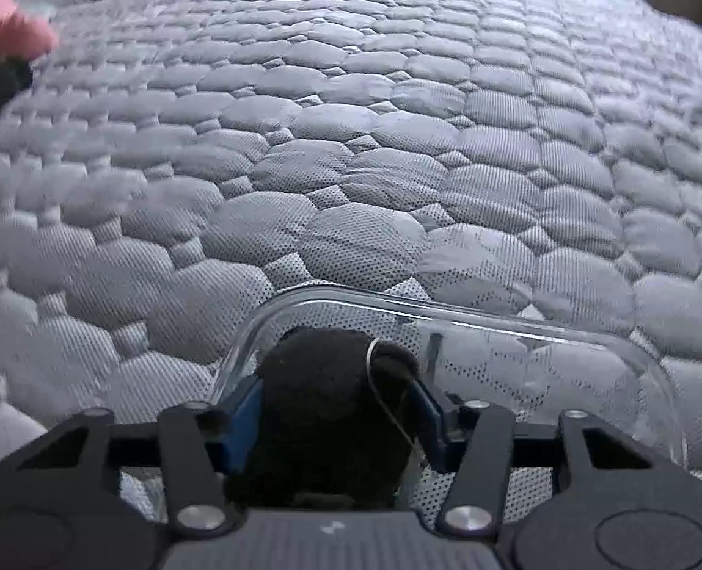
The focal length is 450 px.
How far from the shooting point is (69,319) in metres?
0.248

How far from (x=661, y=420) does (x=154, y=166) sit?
403 millimetres

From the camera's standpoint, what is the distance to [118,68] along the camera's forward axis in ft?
1.645

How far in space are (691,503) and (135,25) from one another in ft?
2.856

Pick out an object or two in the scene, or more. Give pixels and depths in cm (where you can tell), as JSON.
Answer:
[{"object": "small black plush toy", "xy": [326, 391], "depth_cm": 13.1}, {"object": "clear rectangular glass container", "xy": [546, 330]}, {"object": "grey quilted bed", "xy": [333, 141], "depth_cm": 35.8}]

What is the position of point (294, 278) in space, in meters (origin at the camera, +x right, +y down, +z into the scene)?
(-0.033, -0.004, 0.265)

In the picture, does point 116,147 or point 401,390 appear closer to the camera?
point 401,390

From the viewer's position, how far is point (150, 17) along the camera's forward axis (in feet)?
2.138

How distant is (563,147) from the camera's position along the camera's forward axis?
0.355 m

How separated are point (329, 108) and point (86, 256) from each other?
245 mm

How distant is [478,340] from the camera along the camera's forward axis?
23.6cm

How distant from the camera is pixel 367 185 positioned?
318mm

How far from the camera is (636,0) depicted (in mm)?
741

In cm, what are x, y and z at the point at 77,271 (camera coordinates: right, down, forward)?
(-18.7, -0.8, 27.2)

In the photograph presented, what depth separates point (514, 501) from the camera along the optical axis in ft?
0.535

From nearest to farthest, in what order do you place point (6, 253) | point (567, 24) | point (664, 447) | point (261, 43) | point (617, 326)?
1. point (664, 447)
2. point (617, 326)
3. point (6, 253)
4. point (261, 43)
5. point (567, 24)

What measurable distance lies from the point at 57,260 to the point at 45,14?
29.69 inches

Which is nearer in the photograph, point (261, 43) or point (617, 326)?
point (617, 326)
